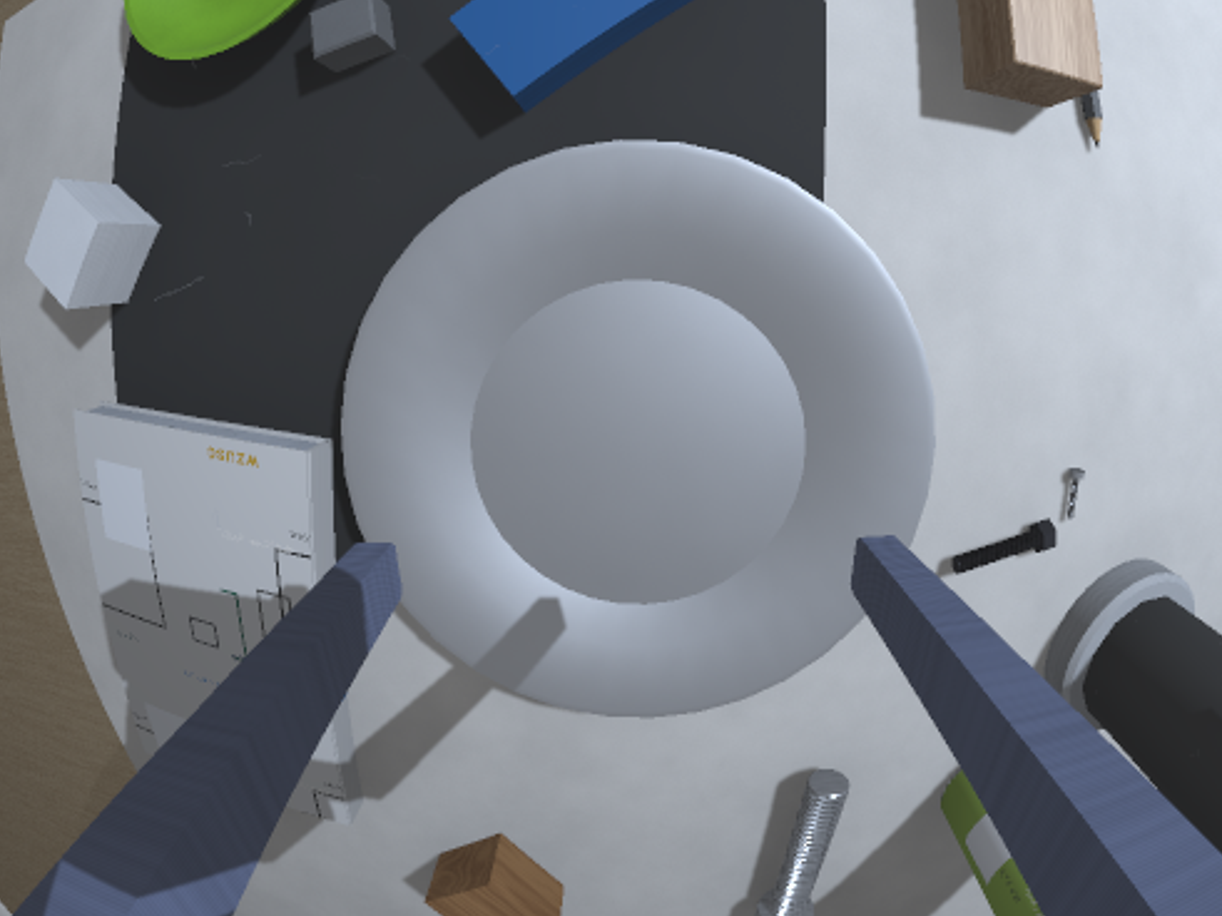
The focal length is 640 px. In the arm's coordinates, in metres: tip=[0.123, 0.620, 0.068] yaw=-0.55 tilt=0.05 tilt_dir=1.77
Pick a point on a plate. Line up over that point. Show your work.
Plate: pixel (635, 426)
Where the gripper would land: (634, 429)
Offset right in the picture ~ 0.001 m
Offset up in the picture ~ 0.001 m
Picture right, in the arm's axes = (cos(yaw), sin(yaw)) = (cos(-0.55), sin(-0.55)) = (0.853, -0.523)
Picture up, in the arm's axes = (-sin(yaw), cos(yaw)) = (0.523, 0.853)
Move = offset right * picture right + offset up * picture up = 0.001 * (0.853, -0.523) + 0.001 * (0.523, 0.853) = (0.001, 0.000) m
New position = tip + move = (0.123, 0.620) + (0.001, 0.000) = (0.124, 0.620) m
Distance to move = sqrt(0.001**2 + 0.000**2) = 0.001 m
Lined up to begin with (within 0.02 m)? 0.001 < 0.02, so yes
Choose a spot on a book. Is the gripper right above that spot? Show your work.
Book: pixel (207, 563)
Where the gripper would land: (634, 429)
Offset right in the picture ~ -0.176 m
Offset up in the picture ~ -0.053 m
Picture right, in the arm's axes = (cos(yaw), sin(yaw)) = (cos(-0.55), sin(-0.55)) = (0.853, -0.523)
Picture up, in the arm's axes = (-sin(yaw), cos(yaw)) = (0.523, 0.853)
Move = offset right * picture right + offset up * picture up = -0.176 * (0.853, -0.523) + (-0.053) * (0.523, 0.853) = (-0.178, 0.047) m
New position = tip + move = (0.123, 0.620) + (-0.178, 0.047) = (-0.055, 0.667) m
Distance to move = sqrt((-0.178)**2 + 0.047**2) = 0.184 m
Lined up (within 0.02 m)? 0.184 >= 0.02, so no
